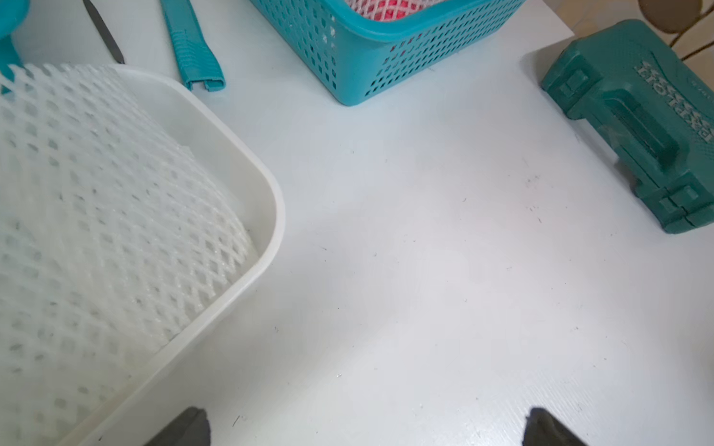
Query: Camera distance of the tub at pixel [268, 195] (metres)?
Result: 0.197 m
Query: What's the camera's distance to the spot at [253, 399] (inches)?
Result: 7.9 in
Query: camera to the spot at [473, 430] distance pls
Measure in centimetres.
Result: 22.2 cm
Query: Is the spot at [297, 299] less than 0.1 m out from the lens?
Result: Nope
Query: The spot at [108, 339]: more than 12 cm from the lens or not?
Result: Yep
